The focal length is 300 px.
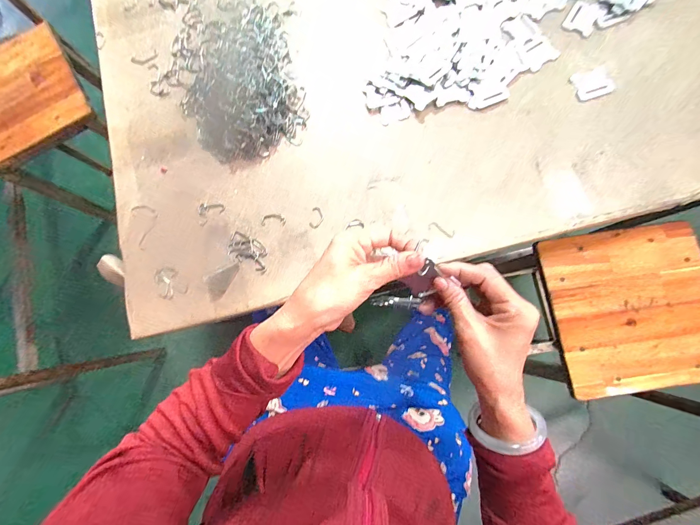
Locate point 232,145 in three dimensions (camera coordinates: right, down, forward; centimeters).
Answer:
(-17.3, -17.2, 44.2)

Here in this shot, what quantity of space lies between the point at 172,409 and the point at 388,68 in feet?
1.74

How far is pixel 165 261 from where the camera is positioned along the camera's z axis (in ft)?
1.43

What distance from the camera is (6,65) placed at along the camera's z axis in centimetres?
71.4

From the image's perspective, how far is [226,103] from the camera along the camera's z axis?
1.377 ft

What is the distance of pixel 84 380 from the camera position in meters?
1.24

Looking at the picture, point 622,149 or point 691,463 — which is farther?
point 691,463

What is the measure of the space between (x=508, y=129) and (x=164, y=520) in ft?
1.90

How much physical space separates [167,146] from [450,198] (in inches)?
17.32

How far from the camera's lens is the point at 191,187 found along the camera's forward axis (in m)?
0.46

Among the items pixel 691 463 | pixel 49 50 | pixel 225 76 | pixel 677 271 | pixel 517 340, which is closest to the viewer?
pixel 517 340

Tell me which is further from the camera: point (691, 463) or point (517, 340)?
point (691, 463)

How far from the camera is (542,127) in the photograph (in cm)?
44.4

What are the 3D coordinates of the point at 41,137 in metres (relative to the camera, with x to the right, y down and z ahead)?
(-0.685, -0.278, 0.670)

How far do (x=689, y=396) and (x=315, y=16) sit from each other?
140.9 cm

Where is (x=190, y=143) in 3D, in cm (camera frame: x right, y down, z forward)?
(-24.8, -18.6, 46.9)

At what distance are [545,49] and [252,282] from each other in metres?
0.57

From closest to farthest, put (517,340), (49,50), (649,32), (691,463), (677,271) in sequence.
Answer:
1. (517,340)
2. (649,32)
3. (677,271)
4. (49,50)
5. (691,463)

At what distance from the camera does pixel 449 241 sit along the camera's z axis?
0.42 m

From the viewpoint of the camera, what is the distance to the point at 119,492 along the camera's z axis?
21.8 centimetres

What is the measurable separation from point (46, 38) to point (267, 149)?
0.72m

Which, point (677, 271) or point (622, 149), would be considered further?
point (677, 271)

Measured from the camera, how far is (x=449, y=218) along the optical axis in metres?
0.43
